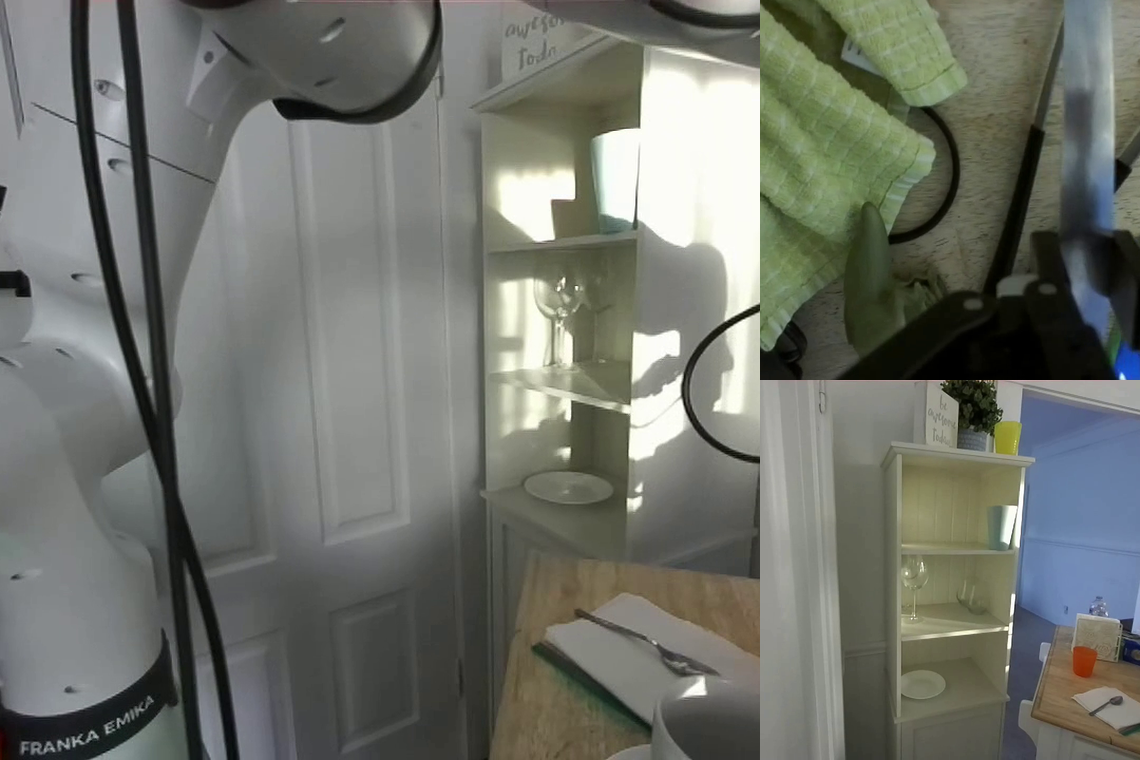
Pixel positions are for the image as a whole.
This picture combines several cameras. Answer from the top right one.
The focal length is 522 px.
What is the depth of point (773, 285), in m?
0.273
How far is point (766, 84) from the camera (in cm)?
22.3
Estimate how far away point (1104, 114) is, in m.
0.160
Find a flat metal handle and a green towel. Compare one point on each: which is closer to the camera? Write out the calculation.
Flat metal handle: pixel (1089, 90), depth: about 15.8 cm
Green towel: pixel (764, 127), depth: about 23.5 cm
Depths: 15.8 < 23.5
Closer: flat metal handle
